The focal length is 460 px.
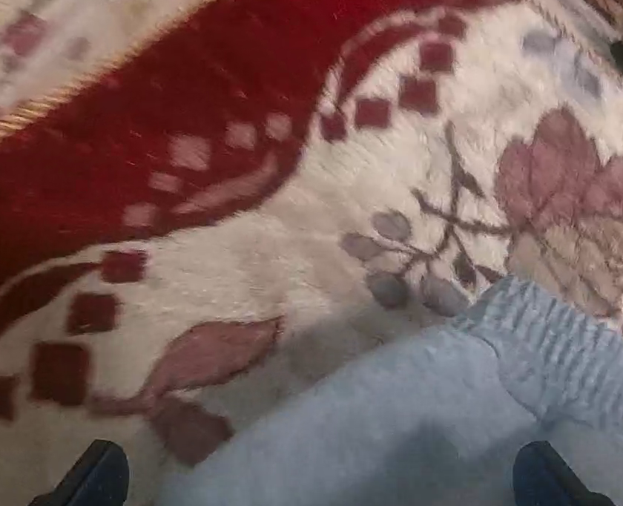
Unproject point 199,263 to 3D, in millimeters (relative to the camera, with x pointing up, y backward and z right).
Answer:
(-4, -206, -51)

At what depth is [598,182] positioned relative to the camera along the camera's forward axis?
26.0 centimetres

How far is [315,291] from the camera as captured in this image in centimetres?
21.1

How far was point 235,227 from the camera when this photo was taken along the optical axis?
0.747ft

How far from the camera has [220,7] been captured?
0.27m

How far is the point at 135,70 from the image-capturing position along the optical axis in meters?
0.25

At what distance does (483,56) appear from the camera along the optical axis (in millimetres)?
274

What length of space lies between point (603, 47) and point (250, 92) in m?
0.34

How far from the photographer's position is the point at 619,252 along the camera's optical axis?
25.7cm

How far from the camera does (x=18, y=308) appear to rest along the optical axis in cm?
16.8

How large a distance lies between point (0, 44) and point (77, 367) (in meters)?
0.17

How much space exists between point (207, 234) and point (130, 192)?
0.05 metres

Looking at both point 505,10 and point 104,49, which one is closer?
point 104,49

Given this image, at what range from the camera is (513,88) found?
0.27m

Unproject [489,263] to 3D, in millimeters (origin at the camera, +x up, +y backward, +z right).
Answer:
(-4, -270, 111)

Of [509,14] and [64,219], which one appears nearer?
[64,219]

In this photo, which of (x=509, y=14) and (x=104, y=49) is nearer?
(x=104, y=49)

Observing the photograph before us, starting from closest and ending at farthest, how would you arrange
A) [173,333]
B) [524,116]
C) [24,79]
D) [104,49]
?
1. [173,333]
2. [24,79]
3. [104,49]
4. [524,116]

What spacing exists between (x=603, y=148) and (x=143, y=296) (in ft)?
0.97

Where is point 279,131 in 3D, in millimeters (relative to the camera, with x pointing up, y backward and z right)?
(76, -279, -20)

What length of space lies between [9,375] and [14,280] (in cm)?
5.0

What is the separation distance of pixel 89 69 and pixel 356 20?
0.17 metres

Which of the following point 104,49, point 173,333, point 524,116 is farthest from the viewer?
point 524,116
